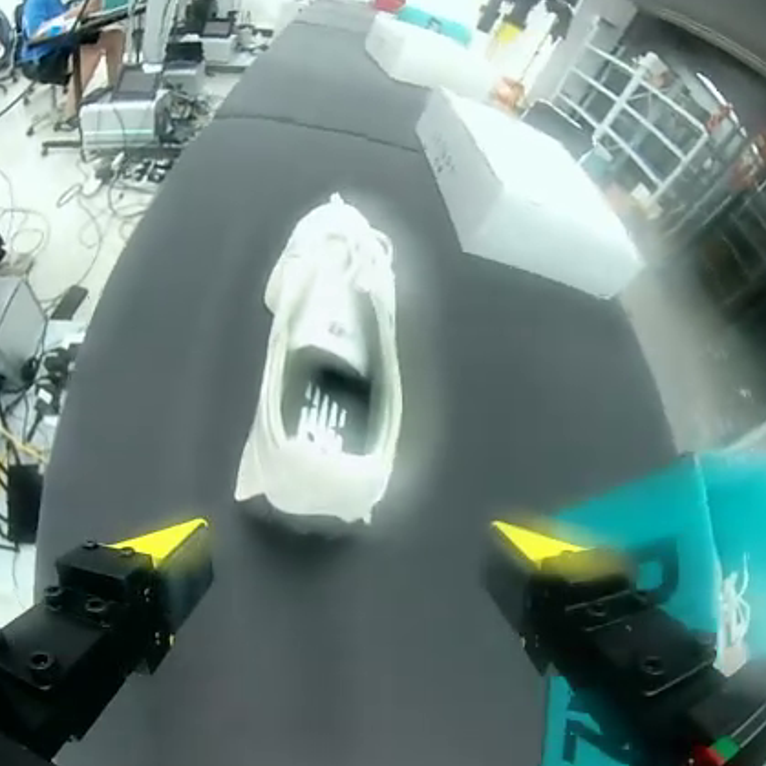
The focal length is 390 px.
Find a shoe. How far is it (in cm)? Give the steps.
Position in the image: (342, 401)
Edge pixels: (267, 350), (399, 370)
Size in the image = √((399 − 267)² + (370 − 350)²) = 134 px
Real size ≈ 7.8 cm
Depth = focal length × real size / size in the image = 390 × 7.8 / 134 = 22.7 cm
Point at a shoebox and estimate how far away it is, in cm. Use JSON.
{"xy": [525, 209], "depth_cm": 37.6}
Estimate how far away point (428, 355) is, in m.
0.348
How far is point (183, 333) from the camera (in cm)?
29.2
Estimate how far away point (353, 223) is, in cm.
27.0
